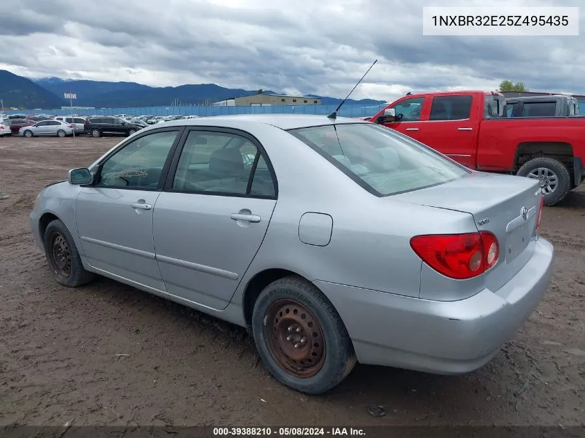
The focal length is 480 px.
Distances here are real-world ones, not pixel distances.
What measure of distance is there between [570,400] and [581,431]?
263 millimetres

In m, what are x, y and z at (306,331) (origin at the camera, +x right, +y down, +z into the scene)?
(0.08, 0.63, 2.73)

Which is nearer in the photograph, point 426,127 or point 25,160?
point 426,127

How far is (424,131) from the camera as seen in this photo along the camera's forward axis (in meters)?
9.13

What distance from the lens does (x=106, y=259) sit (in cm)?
399

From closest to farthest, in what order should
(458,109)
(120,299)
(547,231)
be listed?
(120,299)
(547,231)
(458,109)

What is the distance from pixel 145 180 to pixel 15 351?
1499 millimetres

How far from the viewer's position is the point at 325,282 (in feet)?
8.27

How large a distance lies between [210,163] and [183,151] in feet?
0.85

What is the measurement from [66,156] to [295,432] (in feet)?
62.8

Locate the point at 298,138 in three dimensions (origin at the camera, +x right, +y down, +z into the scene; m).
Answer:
(0.03, -0.49, 2.94)

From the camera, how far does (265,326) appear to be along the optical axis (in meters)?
2.93

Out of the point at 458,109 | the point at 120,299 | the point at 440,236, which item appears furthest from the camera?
the point at 458,109

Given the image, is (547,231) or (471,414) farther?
(547,231)

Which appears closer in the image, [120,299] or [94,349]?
[94,349]

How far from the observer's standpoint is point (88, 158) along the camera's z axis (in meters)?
17.9

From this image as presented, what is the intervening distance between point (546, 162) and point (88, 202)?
23.1 feet

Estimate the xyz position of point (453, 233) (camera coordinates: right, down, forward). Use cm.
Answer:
(74, 7, 223)

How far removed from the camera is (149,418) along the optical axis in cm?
265

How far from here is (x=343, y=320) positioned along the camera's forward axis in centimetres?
253

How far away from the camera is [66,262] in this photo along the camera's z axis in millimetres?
4547

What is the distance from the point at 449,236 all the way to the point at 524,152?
686cm

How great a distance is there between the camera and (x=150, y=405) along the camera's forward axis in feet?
9.07
